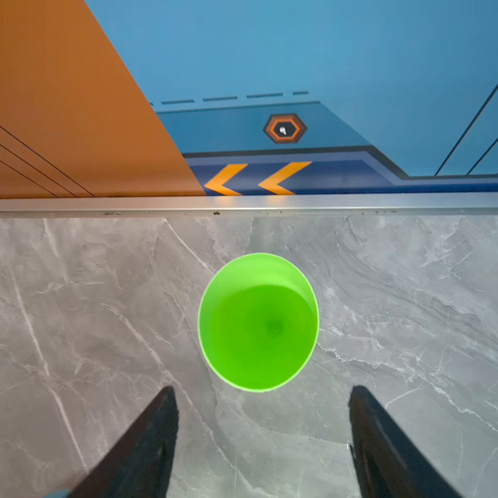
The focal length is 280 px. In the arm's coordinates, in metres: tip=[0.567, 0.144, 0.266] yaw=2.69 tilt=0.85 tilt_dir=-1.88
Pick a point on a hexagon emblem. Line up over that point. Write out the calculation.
Hexagon emblem: pixel (285, 128)
Going straight down, the gripper lands at: (282, 380)
Offset right in the picture ~ 0.006 m
Offset up in the picture ~ 0.230 m
Picture right, in the arm's axes = (cos(yaw), sin(yaw)) = (cos(2.69), sin(2.69)) = (-0.900, 0.436)
Picture up, in the arm's axes = (-sin(yaw), cos(yaw)) = (-0.436, -0.900)
Move = offset right * picture right + offset up * picture up = 0.006 * (-0.900, 0.436) + 0.230 * (-0.436, -0.900) = (-0.106, -0.204) m
New position = tip + move = (0.567, 0.144) + (-0.106, -0.204) = (0.461, -0.060) m
Distance to move = sqrt((-0.106)**2 + (-0.204)**2) = 0.230 m
Lined up already (within 0.02 m)? 0.230 >= 0.02, so no
